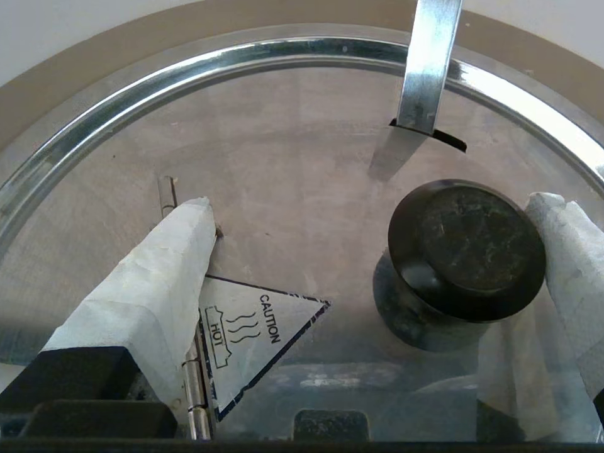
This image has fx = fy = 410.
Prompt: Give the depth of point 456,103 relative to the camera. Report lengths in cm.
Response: approximately 17 cm

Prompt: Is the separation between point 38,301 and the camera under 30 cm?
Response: yes

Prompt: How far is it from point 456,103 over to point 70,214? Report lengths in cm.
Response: approximately 15 cm

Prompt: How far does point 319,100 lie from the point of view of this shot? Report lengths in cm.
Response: approximately 17 cm

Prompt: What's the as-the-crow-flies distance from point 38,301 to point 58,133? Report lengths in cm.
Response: approximately 6 cm

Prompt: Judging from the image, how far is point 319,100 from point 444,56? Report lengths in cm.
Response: approximately 5 cm

